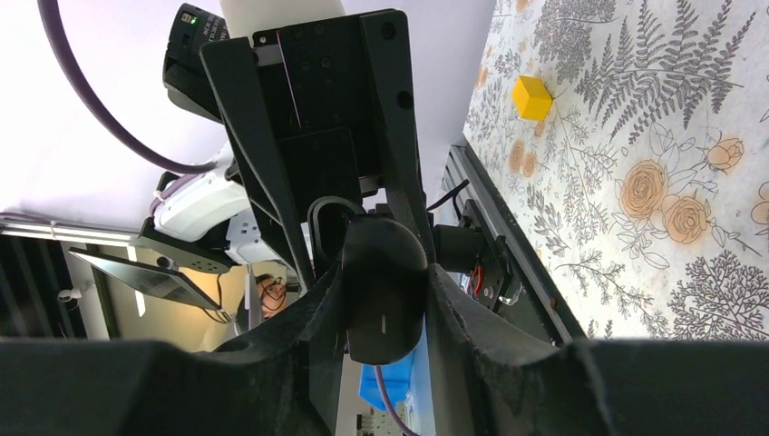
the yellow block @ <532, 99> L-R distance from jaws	right 145 mm
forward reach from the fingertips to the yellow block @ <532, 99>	264 mm
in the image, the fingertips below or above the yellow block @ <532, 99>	below
